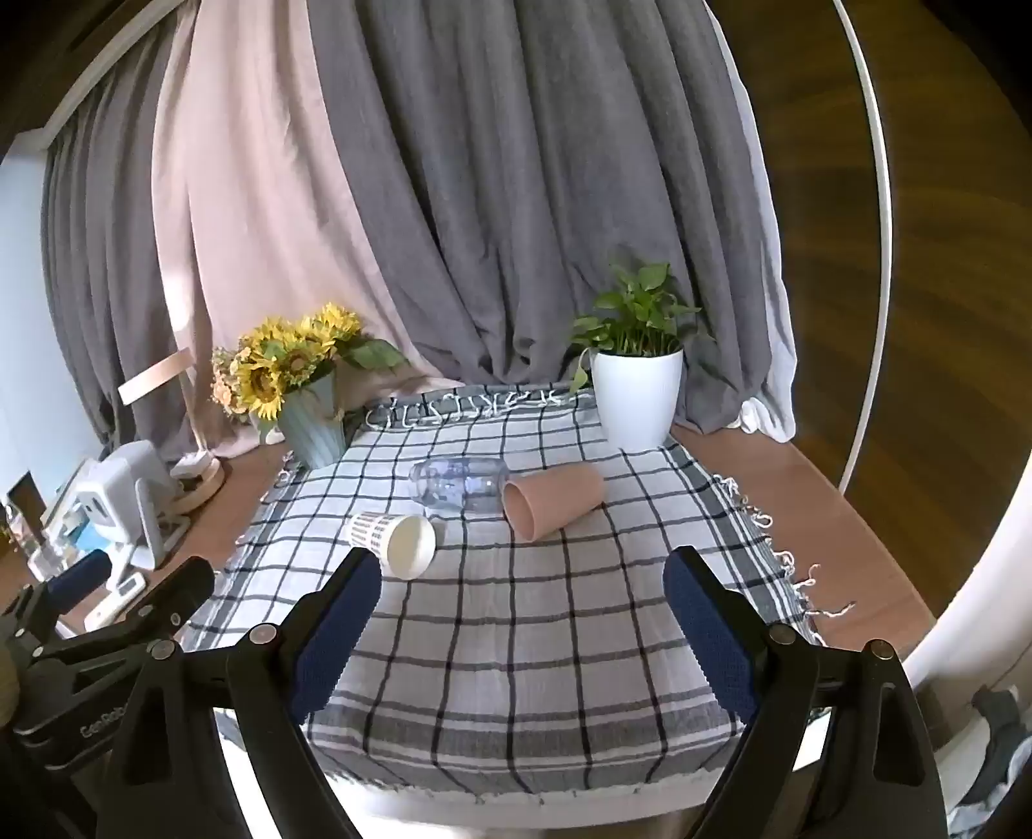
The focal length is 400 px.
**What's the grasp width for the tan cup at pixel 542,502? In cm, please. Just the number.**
6.7

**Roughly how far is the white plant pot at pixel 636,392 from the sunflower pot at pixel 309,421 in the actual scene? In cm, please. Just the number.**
52.3

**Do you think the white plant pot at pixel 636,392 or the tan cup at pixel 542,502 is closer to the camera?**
tan cup

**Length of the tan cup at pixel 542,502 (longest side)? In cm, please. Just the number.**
12.2

